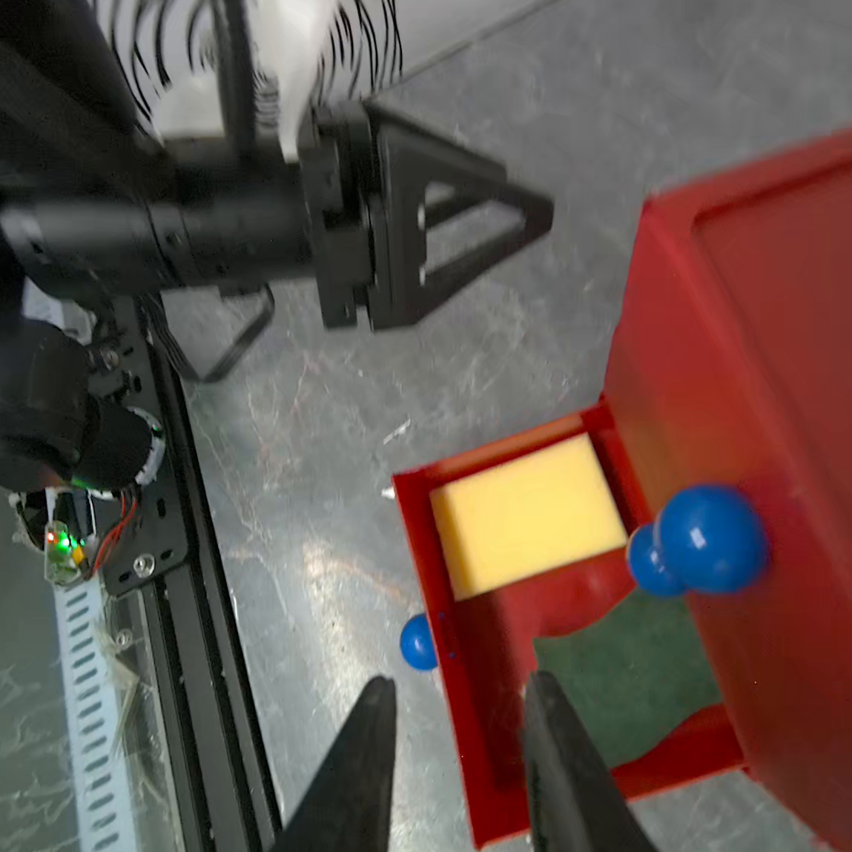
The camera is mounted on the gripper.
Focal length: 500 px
The correct sideways move for the gripper to line up with the yellow sponge is to the right.
Decreasing the gripper's distance from the blue knob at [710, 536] requires a lateral move to the right.
the blue knob is the destination; in depth from the camera, the yellow sponge goes closer
